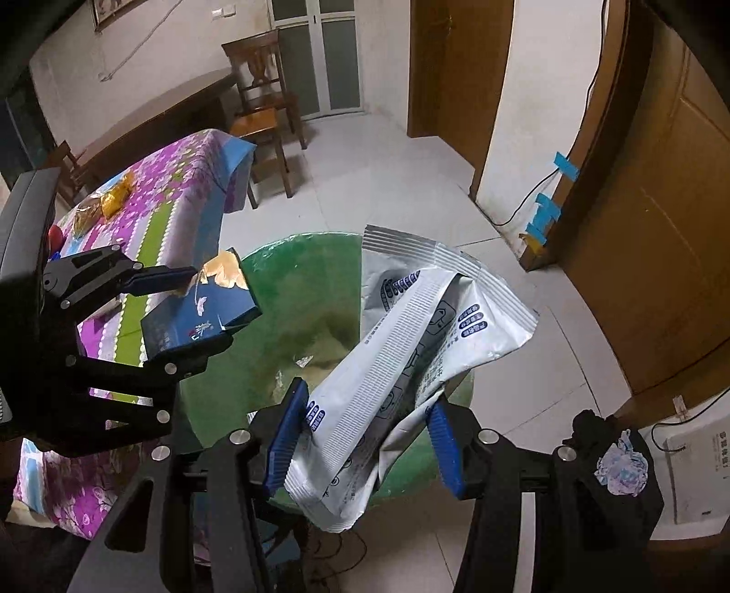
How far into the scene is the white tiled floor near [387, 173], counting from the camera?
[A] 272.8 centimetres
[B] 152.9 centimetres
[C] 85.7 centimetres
[B]
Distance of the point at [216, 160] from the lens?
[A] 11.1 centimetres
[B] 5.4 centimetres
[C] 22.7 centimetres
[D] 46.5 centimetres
[D]
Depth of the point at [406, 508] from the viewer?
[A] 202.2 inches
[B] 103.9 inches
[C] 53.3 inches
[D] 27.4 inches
[D]
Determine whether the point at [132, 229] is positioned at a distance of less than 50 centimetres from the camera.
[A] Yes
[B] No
[A]
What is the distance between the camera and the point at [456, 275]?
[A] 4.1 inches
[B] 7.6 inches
[A]
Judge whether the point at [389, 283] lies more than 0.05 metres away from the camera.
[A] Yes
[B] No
[A]
